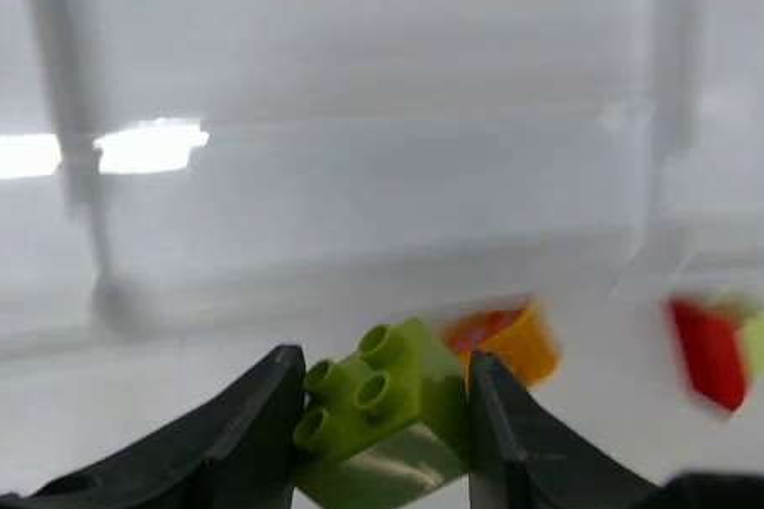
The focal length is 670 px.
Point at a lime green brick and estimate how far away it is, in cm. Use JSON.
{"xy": [382, 428], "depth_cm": 12.0}
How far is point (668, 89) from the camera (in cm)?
32.5
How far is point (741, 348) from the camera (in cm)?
33.8
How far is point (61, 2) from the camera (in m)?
0.26
